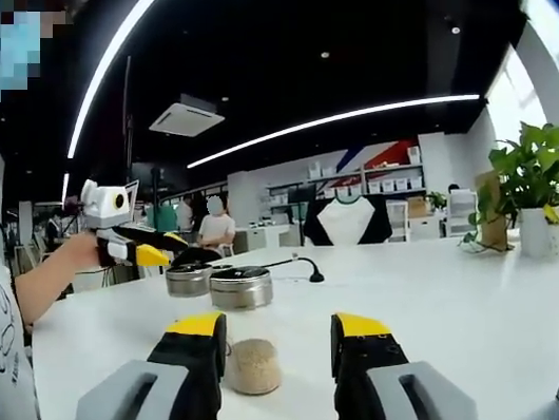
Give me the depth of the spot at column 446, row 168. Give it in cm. Around 389.8 cm
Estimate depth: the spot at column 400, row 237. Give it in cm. Around 232.3 cm
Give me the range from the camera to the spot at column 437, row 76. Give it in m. Around 2.439 m
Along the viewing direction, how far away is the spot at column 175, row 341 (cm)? Around 7.0 cm
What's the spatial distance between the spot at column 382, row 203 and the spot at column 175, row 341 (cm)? Around 117.1 cm
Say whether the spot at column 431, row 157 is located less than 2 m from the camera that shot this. Nope
